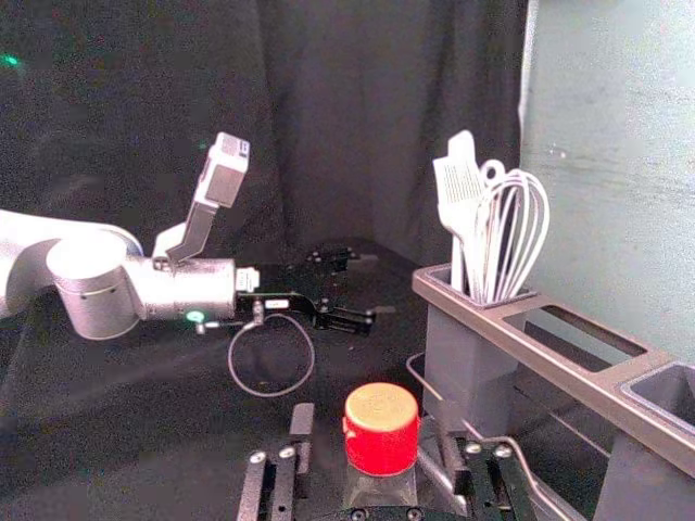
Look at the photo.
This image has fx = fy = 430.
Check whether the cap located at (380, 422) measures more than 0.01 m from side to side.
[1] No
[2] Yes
2
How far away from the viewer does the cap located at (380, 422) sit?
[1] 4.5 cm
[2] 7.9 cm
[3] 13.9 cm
3
